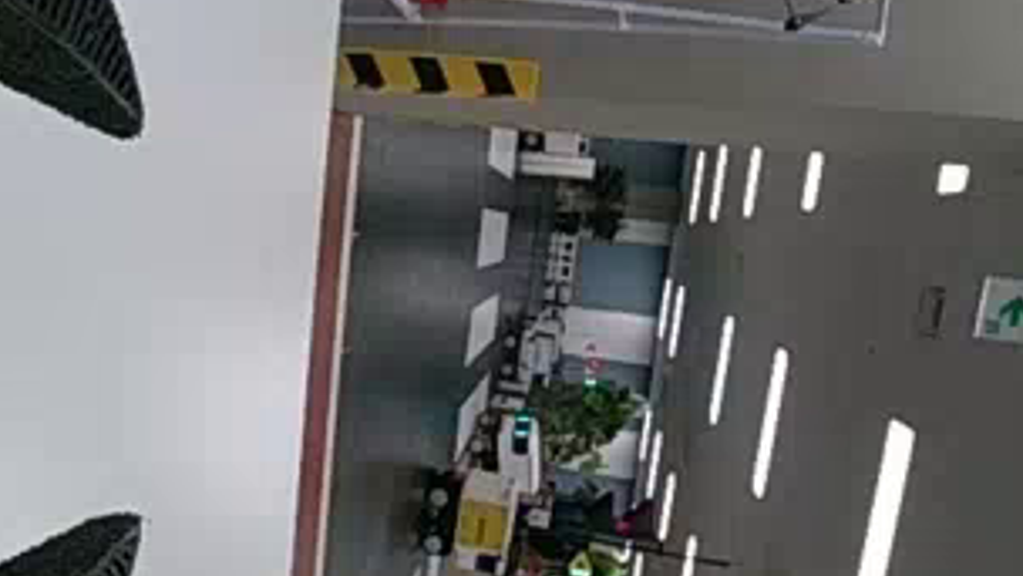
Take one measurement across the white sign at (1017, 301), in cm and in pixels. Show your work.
Real span ≈ 21.6 cm
Edges: (1013, 340), (1020, 280)
Span in the image = √((1020 - 1013)² + (340 - 280)²) = 60 px
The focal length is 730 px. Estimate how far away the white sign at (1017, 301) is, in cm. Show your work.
Depth = focal length × real span / span in the image = 730 × 21.6 / 60 = 262.8 cm
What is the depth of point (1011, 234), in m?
2.947
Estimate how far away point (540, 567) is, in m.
11.471
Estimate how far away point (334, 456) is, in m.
3.483
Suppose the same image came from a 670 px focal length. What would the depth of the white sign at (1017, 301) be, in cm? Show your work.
Depth = focal length × real span / span in the image = 670 × 21.6 / 60 = 241.2 cm
